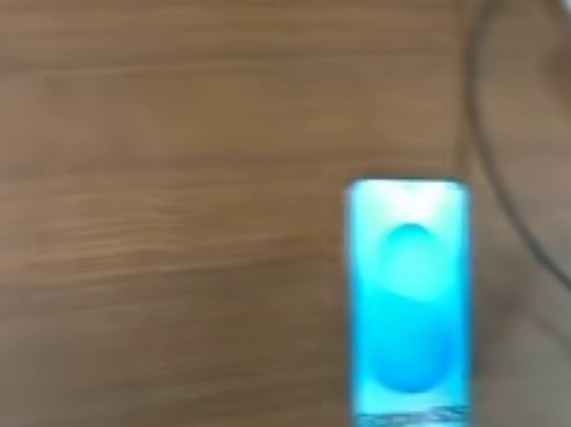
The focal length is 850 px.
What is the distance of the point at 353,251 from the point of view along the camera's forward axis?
0.479 meters

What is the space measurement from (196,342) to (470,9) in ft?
0.838

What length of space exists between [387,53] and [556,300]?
7.24 inches

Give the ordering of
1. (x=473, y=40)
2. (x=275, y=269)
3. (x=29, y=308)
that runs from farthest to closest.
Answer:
(x=473, y=40) > (x=275, y=269) > (x=29, y=308)

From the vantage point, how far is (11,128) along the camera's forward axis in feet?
1.457

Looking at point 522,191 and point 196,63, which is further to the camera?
point 522,191

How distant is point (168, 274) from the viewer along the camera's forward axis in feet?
1.499

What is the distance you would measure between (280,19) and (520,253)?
0.658ft

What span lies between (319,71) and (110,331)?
0.179 m

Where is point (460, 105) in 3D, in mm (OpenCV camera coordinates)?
(107, -66, 503)

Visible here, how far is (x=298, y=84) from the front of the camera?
18.88 inches

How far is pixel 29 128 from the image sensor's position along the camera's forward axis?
0.446m

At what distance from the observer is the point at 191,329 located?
18.04 inches

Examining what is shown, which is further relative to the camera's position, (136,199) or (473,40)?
(473,40)

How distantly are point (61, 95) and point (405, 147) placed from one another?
190mm

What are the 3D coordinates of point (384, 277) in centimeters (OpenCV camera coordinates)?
(5.7, 3.5, 47.8)

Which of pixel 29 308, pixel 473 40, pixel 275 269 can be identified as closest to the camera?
pixel 29 308

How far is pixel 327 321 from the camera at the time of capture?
475 mm

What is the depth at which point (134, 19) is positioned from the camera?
0.461 meters

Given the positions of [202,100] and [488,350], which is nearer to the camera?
[202,100]

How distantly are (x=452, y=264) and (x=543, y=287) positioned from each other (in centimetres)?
6.7

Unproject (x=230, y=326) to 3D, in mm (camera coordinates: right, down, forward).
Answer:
(-27, 59, 463)

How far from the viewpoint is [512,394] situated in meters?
0.498
